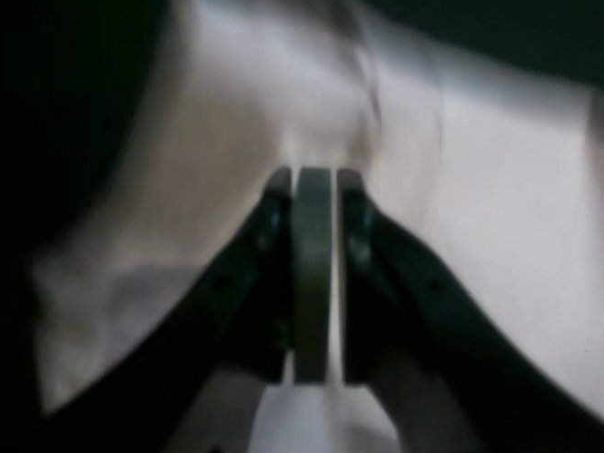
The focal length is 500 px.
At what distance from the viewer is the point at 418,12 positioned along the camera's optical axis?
18.9cm

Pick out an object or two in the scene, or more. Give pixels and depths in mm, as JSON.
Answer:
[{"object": "shirt", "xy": [559, 262], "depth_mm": 192}]

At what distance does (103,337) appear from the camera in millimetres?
197

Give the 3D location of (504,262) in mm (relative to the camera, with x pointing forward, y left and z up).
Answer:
(192, -80, -14)

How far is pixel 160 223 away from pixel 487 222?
0.416 ft

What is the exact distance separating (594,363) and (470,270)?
0.06m

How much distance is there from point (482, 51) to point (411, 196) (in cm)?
6.1

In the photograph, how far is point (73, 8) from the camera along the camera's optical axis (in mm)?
191

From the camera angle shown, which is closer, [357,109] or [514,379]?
[514,379]

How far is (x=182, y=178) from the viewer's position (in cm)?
19.2

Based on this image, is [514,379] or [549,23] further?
[549,23]

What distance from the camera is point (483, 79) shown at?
19.0 cm

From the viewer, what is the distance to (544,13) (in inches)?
7.40

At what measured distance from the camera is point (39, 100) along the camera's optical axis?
19.3cm

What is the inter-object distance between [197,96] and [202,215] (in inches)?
1.76

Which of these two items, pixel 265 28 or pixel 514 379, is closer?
pixel 514 379

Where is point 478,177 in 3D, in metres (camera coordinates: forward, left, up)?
(0.192, -0.069, 0.019)

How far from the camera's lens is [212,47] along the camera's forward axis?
19.1 centimetres
